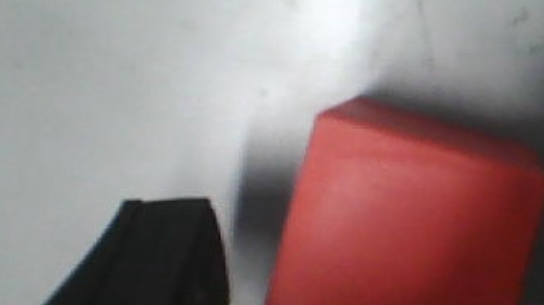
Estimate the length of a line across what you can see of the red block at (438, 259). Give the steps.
Physical span ≈ 3.3 cm
Edge pixels: (289, 215), (521, 284)
Span in the image = sqrt((521 - 289)^2 + (284 - 215)^2) = 242 px
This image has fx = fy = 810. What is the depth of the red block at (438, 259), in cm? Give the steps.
Distance from the camera = focal length * physical span / span in the image = 810 * 3.3 / 242 = 11.0 cm
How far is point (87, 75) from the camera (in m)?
0.15
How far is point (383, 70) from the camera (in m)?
0.15
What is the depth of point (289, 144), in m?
0.15
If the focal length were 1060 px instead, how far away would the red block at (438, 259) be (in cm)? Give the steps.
Distance from the camera = focal length * physical span / span in the image = 1060 * 3.3 / 242 = 14.5 cm
